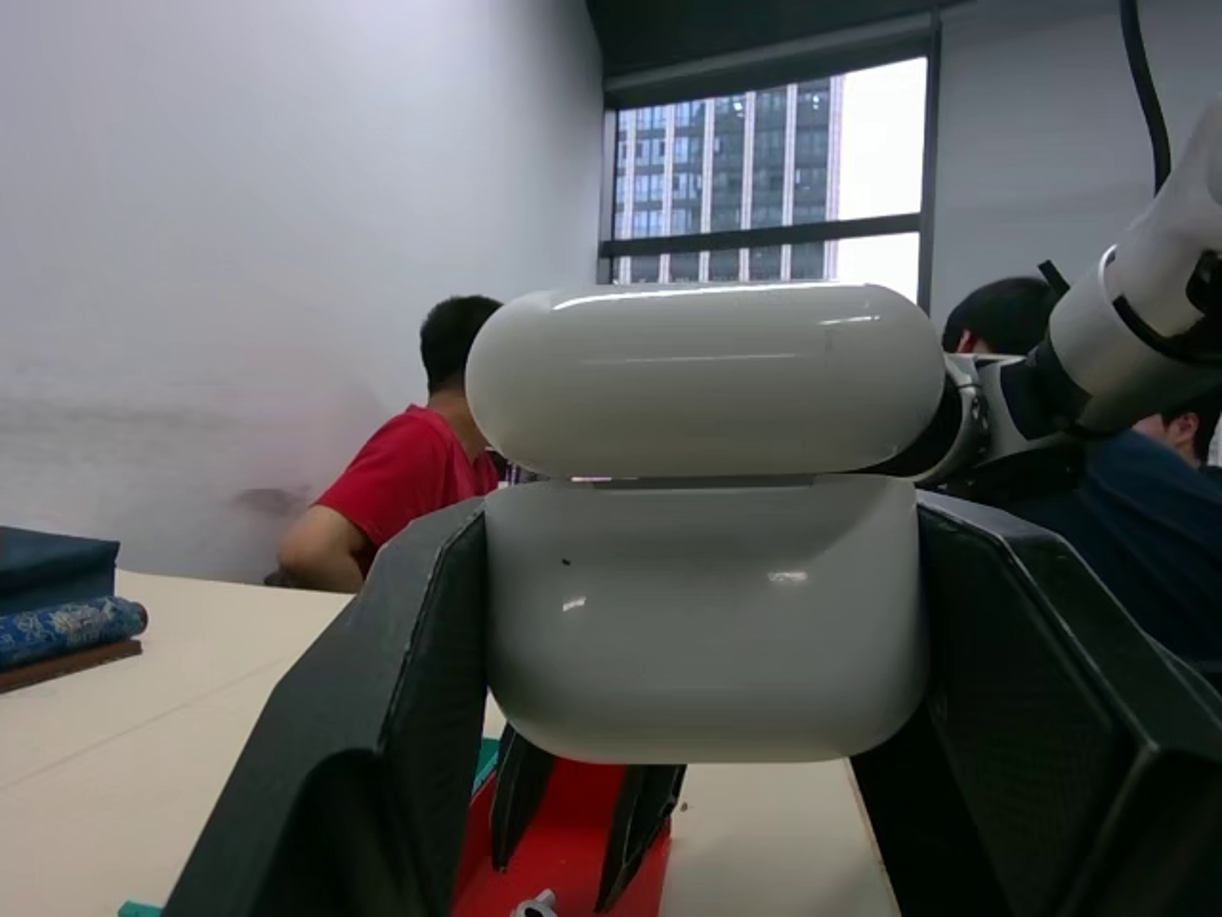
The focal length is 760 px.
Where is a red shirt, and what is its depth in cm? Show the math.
Location: (413, 469)
Edges: (344, 517), (459, 444)
Size in pixels = √((459 − 344)² + (517 − 444)²) = 136 px
Physical size ≈ 18.7 cm
Distance from the camera = focal length × physical size ÷ size in pixels = 760 × 18.7 ÷ 136 = 104.5 cm
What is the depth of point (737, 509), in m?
0.08
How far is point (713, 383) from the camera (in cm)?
7.7
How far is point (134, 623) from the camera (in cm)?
58.5
